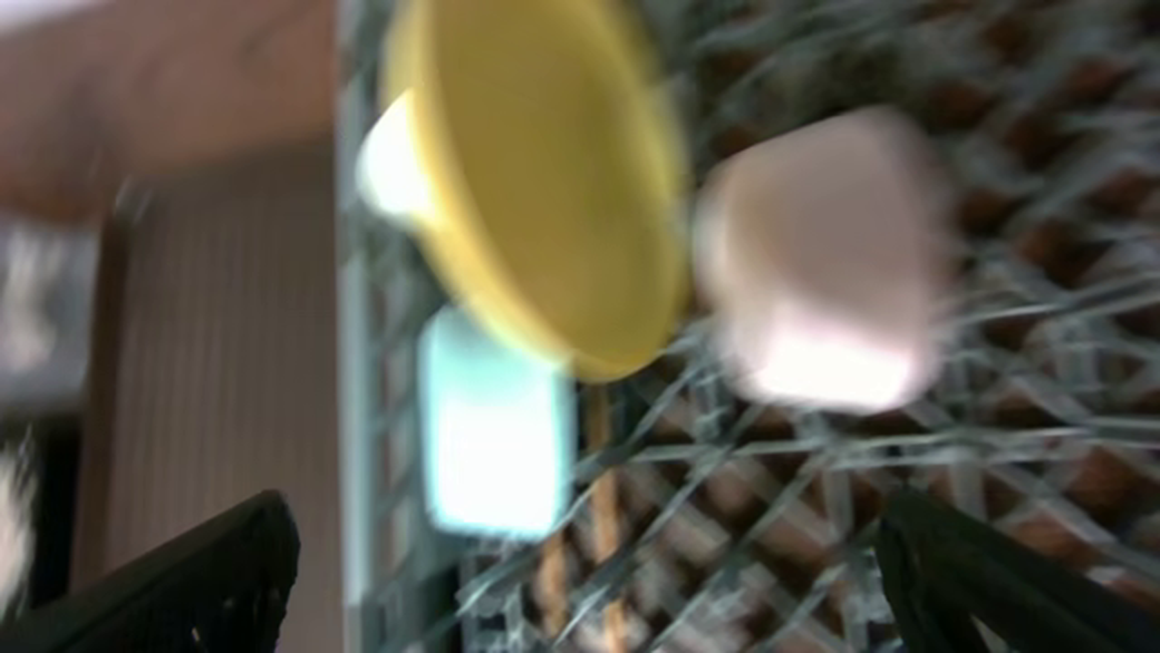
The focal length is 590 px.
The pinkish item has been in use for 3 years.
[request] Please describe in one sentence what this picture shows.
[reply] The picture is a blurry view of a yellow dish, a pinkish item and a light blue item in a grey lattice rack, with dark gripper fingers visible at the lower edges.
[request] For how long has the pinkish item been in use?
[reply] The pinkish item has been in use for 3 years.
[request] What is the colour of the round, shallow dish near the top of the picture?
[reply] The dish is yellow.
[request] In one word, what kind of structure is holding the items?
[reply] Rack
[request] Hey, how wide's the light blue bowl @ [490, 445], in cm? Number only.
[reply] 6.2
